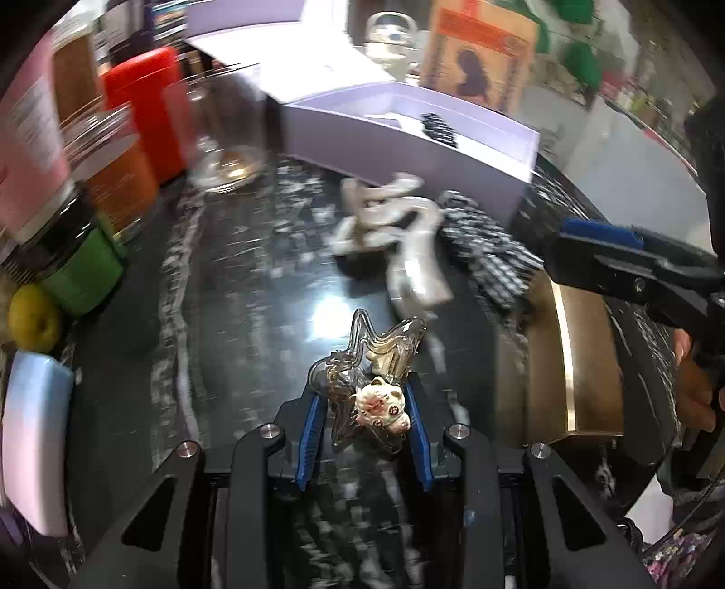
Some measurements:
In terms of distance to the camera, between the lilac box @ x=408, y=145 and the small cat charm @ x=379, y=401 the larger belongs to the lilac box.
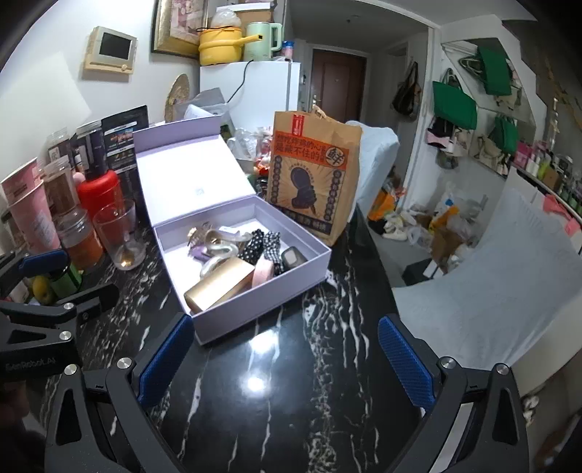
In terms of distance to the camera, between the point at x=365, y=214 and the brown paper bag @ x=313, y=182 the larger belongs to the point at x=365, y=214.
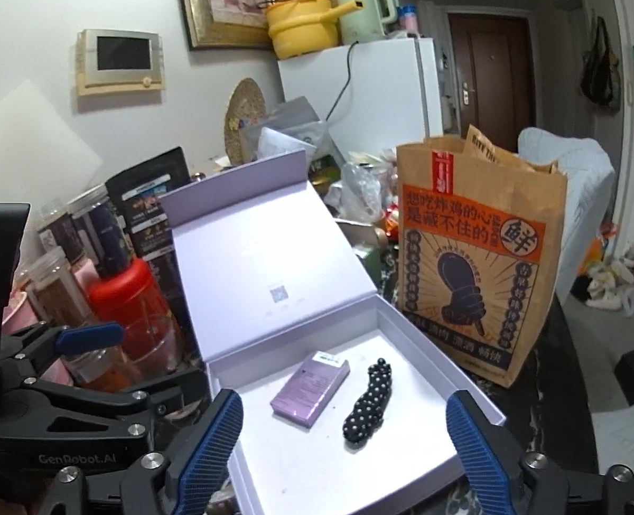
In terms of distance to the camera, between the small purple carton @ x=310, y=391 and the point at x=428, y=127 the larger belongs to the point at x=428, y=127.
